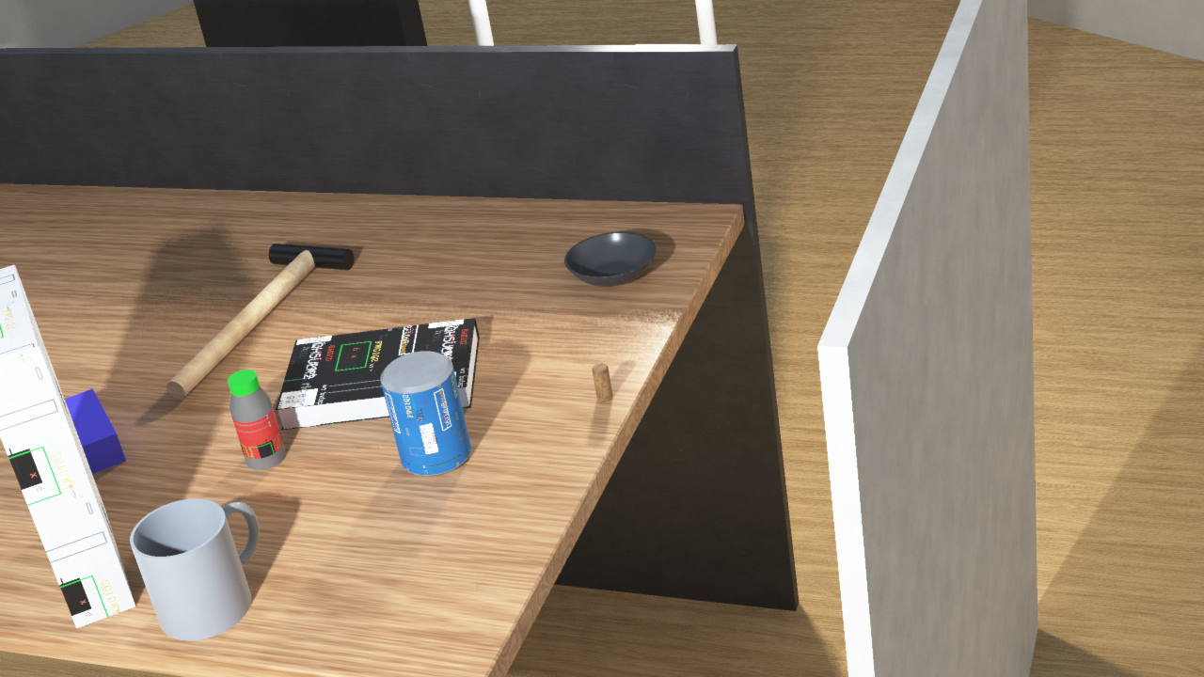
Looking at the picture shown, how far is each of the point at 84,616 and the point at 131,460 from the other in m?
0.274

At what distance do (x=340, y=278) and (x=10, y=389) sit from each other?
2.265 feet

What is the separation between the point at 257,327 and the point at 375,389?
28.0 cm

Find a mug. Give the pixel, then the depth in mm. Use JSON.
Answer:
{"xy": [198, 575], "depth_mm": 1568}

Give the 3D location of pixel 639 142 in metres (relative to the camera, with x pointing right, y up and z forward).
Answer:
(0.047, 0.246, 2.176)

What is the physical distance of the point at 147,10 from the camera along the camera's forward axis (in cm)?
515.2

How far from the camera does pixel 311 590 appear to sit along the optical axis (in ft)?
5.380

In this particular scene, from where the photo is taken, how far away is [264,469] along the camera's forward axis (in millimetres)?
1824

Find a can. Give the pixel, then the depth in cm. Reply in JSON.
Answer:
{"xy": [426, 413], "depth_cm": 172.6}

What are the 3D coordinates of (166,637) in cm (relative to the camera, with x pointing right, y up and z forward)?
(-40.5, -27.8, 161.1)

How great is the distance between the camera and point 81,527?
1596 millimetres

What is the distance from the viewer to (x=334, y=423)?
74.04 inches

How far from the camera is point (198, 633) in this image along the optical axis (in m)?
1.597

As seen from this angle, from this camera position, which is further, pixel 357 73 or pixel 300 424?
pixel 357 73

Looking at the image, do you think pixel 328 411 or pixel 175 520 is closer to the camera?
pixel 175 520

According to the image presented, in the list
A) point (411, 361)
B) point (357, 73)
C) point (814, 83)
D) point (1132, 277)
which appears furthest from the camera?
point (814, 83)

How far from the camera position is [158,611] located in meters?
1.600

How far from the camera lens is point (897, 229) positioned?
129.8cm

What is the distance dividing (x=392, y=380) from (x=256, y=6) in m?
2.253
